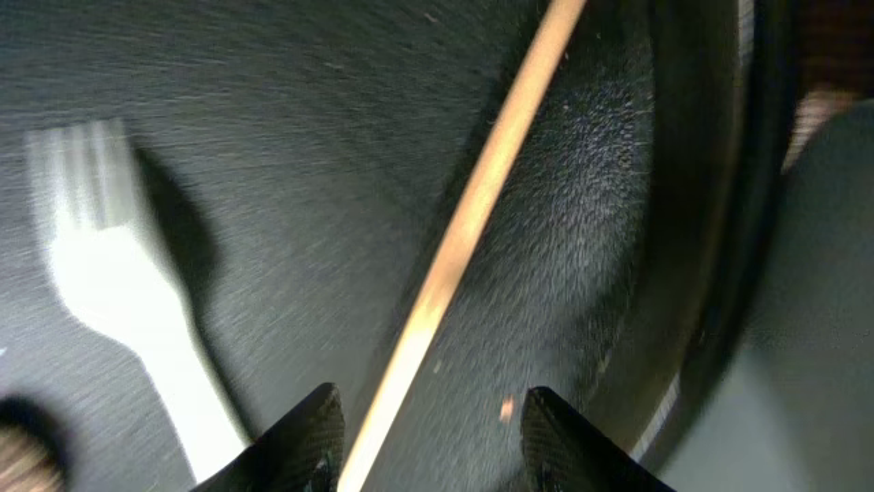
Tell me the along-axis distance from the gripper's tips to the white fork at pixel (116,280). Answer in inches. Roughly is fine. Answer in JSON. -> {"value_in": 1}
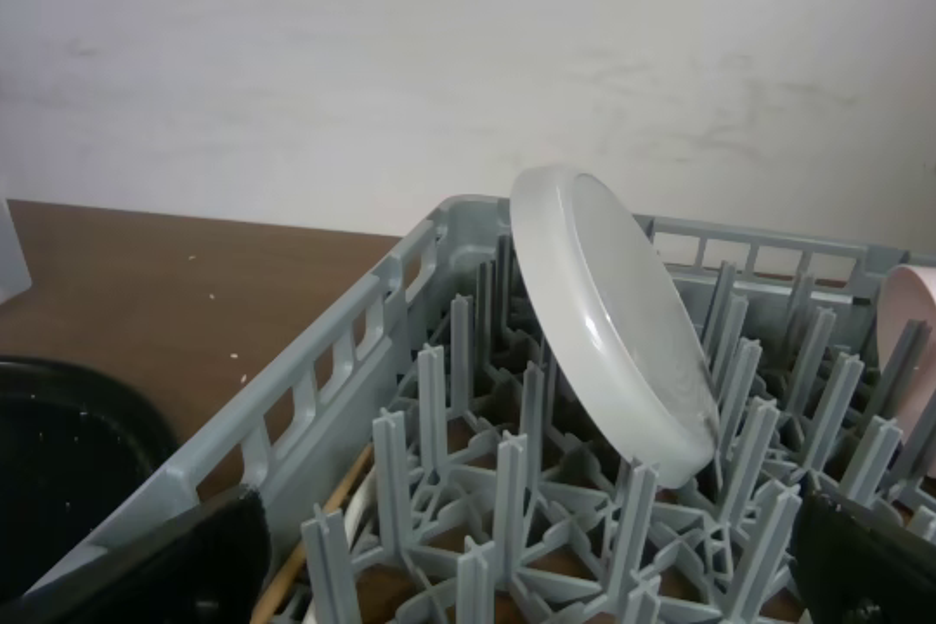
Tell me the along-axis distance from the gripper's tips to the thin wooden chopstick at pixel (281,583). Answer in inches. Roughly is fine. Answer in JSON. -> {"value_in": 4}
